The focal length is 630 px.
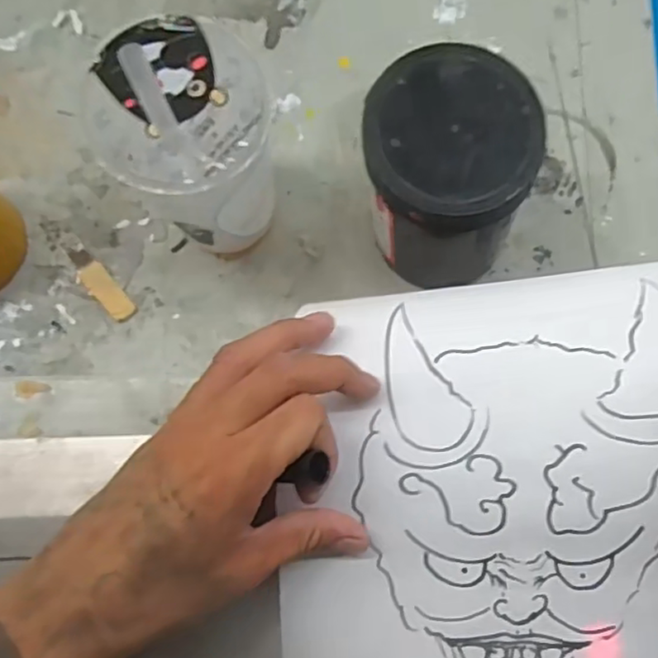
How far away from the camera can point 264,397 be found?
0.931 feet

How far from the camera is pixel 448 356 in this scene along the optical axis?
333 millimetres

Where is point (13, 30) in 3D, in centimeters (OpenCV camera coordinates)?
(-26.3, -24.6, 64.3)

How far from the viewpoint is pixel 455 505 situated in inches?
12.13

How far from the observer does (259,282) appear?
55.8cm

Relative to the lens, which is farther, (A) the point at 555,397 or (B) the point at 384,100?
(B) the point at 384,100

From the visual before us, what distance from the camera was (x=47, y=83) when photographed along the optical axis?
626 mm

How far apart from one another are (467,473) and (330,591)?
95mm

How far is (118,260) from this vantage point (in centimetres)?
57.4

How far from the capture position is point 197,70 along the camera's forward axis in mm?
449

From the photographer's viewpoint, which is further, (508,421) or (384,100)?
(384,100)

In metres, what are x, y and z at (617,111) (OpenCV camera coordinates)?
(0.258, -0.189, 0.569)

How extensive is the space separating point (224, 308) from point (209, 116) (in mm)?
164

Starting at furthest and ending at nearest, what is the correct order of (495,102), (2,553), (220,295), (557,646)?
(220,295) > (495,102) > (2,553) > (557,646)

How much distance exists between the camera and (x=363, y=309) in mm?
359

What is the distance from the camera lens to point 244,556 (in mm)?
273

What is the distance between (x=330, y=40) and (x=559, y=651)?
543 millimetres

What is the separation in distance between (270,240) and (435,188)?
19.4cm

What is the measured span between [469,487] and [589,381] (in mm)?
86

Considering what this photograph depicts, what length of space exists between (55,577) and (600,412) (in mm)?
265

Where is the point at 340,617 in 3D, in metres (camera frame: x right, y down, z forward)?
(0.006, 0.152, 0.311)

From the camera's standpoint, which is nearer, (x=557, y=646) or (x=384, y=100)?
(x=557, y=646)

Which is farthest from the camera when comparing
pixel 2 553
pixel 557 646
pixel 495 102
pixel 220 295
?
pixel 220 295
